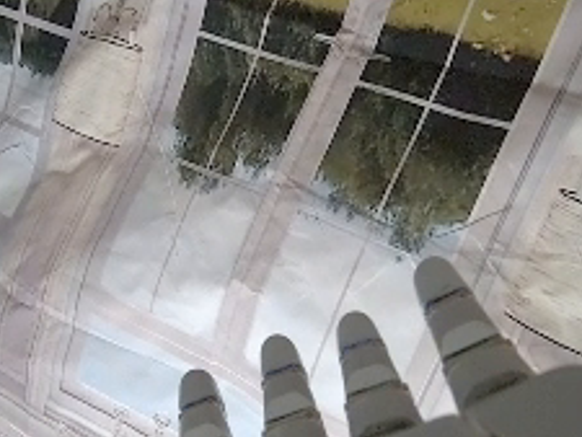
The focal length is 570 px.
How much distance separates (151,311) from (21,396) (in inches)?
9.48

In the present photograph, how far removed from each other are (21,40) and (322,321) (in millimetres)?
546

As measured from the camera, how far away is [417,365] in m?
0.537

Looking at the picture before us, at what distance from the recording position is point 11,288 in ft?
2.297

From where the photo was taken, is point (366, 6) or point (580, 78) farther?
point (366, 6)

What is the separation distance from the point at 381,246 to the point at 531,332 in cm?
14.4

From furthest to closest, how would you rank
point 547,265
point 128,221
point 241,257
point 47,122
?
point 47,122 > point 128,221 > point 241,257 > point 547,265

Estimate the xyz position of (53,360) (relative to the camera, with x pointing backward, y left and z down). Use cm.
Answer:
(-67.6, 30.2, 16.4)

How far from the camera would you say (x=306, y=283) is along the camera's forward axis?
1.868ft

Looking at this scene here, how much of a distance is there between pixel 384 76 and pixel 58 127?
0.411m

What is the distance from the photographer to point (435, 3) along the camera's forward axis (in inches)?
23.82

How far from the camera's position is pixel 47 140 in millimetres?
742

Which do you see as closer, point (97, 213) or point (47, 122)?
point (97, 213)

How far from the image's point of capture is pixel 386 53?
61.2 centimetres

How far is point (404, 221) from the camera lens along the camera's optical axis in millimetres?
559

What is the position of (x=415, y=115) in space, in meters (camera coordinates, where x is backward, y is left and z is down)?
(-0.587, -0.111, -0.084)

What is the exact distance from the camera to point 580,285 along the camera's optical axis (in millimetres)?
523
